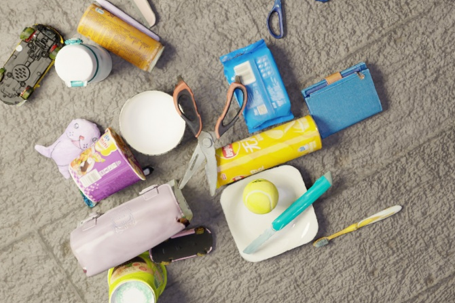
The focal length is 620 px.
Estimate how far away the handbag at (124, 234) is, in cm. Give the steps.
Edges: (74, 256), (185, 200)
Actual span parallel to the image plane ~ 22.1 cm
Span in pixels = sqrt((185 - 74)**2 + (256 - 200)**2) = 124 px
Depth = focal length * actual span / span in pixels = 620 * 22.1 / 124 = 110.5 cm
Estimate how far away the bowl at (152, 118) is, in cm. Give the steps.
Edges: (118, 123), (186, 123)
Actual span parallel to the image plane ~ 12.1 cm
Span in pixels = 186 - 118 = 68 px
Depth = focal length * actual span / span in pixels = 620 * 12.1 / 68 = 110.3 cm
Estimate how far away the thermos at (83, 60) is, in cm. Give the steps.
Edges: (54, 63), (112, 63)
Actual span parallel to the image plane ~ 9.4 cm
Span in pixels = 112 - 54 = 58 px
Depth = focal length * actual span / span in pixels = 620 * 9.4 / 58 = 100.5 cm
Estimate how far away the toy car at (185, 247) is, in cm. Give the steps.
Edges: (149, 253), (213, 237)
Actual span parallel to the image plane ~ 12.4 cm
Span in pixels = sqrt((213 - 149)**2 + (253 - 237)**2) = 66 px
Depth = focal length * actual span / span in pixels = 620 * 12.4 / 66 = 116.5 cm
